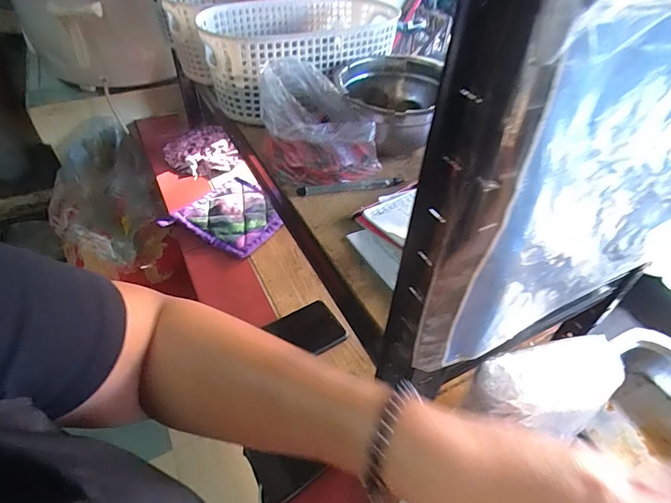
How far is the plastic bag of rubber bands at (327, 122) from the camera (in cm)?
48.6
